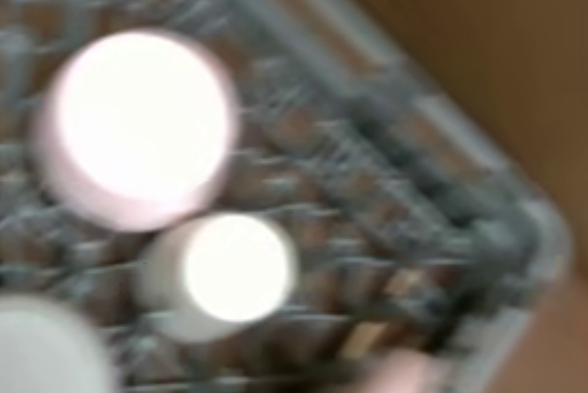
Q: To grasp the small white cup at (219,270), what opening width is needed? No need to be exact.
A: About 61 millimeters, judging by the image.
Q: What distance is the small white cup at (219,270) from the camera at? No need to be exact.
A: About 386 millimeters.
